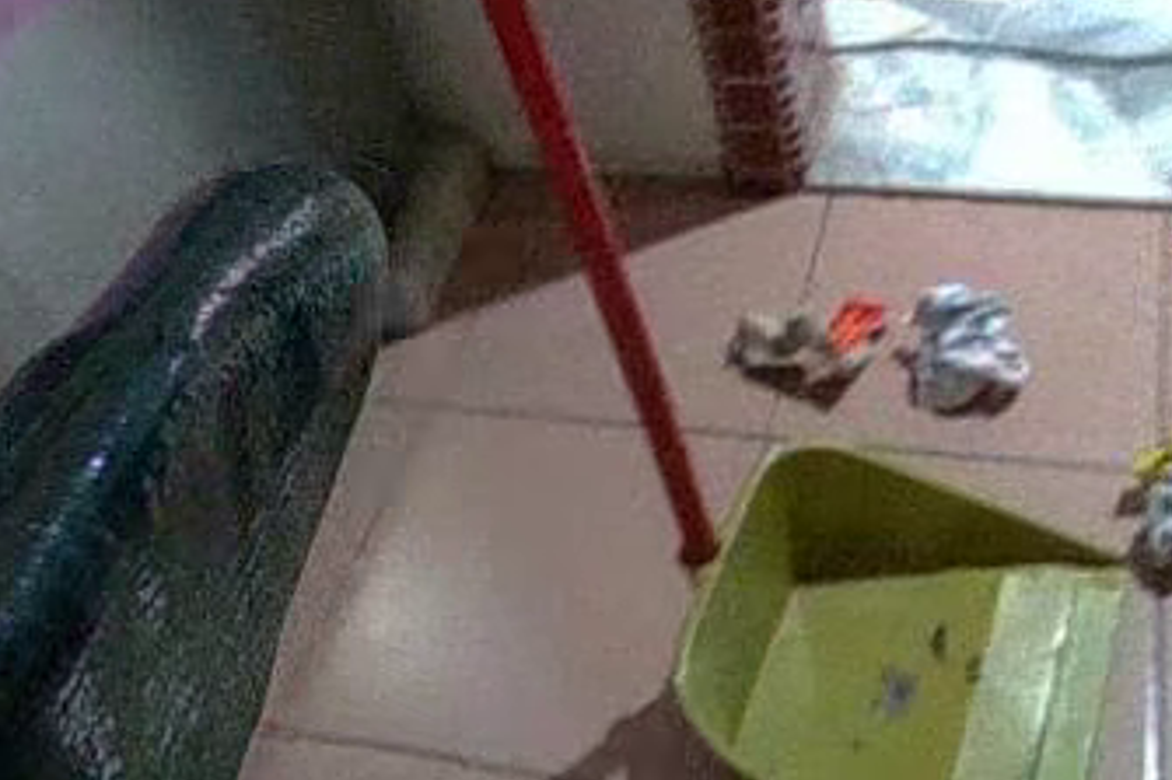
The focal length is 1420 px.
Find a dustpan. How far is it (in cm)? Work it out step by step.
Location: (900, 645)
Opposite edges: (698, 602), (1090, 743)
Size in pixels = sqrt((1090 - 698)^2 + (743 - 602)^2) = 417 px
Physical size: about 26.2 cm
Depth = focal length * physical size / size in pixels = 1420 * 26.2 / 417 = 89.2 cm
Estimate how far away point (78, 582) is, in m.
0.062
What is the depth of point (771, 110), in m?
1.266
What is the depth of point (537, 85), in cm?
66.0
